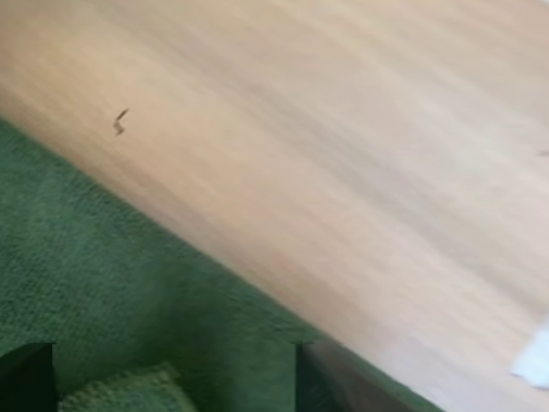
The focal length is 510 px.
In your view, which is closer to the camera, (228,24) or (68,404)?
(68,404)

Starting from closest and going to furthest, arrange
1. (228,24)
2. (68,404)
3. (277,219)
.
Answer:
(68,404) < (277,219) < (228,24)

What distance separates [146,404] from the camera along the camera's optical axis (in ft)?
0.468

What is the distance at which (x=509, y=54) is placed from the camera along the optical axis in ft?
0.587

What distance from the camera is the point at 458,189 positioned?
166mm

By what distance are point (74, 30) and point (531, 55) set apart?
6.27 inches

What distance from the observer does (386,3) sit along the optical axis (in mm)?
186

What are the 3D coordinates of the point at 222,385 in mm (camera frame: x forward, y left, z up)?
(148, 16, -54)

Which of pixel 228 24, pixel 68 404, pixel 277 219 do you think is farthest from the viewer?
pixel 228 24

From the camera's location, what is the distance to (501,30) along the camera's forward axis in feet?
0.596

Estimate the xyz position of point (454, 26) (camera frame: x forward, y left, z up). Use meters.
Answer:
(0.182, -0.061, 0.061)

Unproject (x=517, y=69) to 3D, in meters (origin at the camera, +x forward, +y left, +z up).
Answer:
(0.177, -0.080, 0.045)

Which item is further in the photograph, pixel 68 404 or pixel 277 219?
pixel 277 219

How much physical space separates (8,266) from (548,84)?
0.615 ft

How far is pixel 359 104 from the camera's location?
0.175 meters

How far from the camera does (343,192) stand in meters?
0.166

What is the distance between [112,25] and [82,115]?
3.7cm

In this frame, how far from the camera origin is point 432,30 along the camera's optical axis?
0.598 feet

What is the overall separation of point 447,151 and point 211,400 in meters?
0.108

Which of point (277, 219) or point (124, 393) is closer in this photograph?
point (124, 393)

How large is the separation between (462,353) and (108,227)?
11.6 cm

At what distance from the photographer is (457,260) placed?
0.159m

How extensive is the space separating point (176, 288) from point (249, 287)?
23mm
